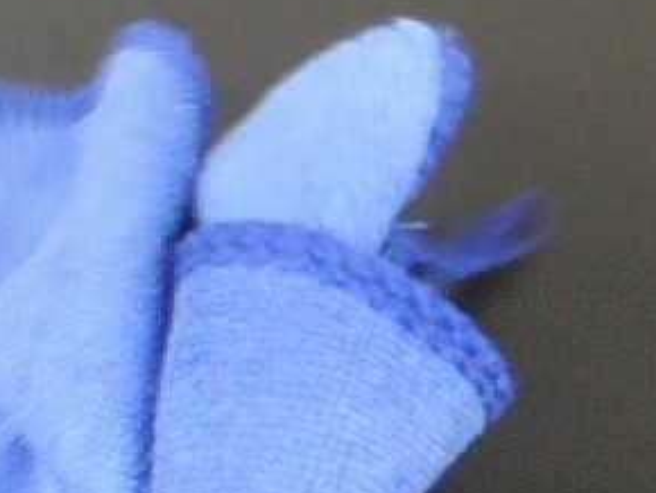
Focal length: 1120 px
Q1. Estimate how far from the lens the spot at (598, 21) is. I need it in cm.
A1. 22.9 centimeters from the camera.

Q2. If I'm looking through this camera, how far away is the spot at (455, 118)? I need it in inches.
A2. I'd estimate 5.7 inches.

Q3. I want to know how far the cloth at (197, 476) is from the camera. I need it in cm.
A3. I'd estimate 10.0 centimeters.

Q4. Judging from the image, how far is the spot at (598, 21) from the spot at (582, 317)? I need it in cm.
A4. Just about 6.2 centimeters.

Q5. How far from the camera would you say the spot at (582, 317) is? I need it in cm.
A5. That's 20.2 centimeters.

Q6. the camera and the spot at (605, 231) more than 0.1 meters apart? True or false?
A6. true

